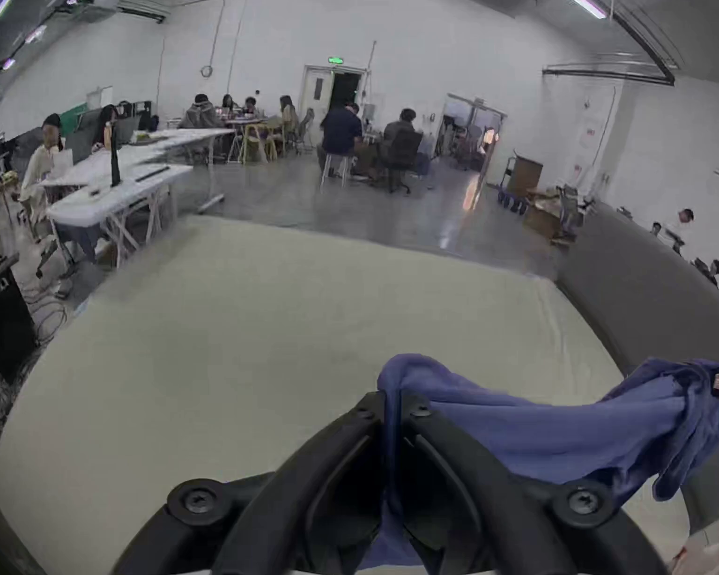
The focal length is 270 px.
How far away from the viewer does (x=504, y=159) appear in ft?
19.441

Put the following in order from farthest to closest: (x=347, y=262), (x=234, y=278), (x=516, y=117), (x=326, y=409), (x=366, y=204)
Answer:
1. (x=516, y=117)
2. (x=366, y=204)
3. (x=347, y=262)
4. (x=234, y=278)
5. (x=326, y=409)

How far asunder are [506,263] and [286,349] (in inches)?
107.21

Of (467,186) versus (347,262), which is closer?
(347,262)

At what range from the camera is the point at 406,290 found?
94.2cm

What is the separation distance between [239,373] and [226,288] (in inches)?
12.99

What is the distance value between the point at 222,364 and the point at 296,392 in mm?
194

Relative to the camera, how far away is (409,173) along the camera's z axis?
17.308ft

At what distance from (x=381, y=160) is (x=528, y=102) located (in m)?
5.140

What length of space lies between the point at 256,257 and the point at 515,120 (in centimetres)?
747.5

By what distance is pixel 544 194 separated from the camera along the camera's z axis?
149.33 inches

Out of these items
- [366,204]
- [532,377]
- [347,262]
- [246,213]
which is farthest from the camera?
[366,204]

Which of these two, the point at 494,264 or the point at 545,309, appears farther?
the point at 494,264

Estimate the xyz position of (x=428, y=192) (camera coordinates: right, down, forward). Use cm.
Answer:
(120.4, -169.8, 442.4)

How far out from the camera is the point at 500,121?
5364 mm

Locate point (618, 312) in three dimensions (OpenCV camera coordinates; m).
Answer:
(1.085, 0.121, 0.762)

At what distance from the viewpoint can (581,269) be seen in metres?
1.022

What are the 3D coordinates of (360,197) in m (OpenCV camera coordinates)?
(0.005, -1.201, 3.426)

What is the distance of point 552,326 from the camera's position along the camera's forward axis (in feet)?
2.883

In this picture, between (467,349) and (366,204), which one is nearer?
(467,349)

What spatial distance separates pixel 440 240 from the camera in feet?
9.028

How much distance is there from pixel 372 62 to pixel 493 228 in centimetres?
494.8

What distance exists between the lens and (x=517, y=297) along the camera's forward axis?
102.7cm
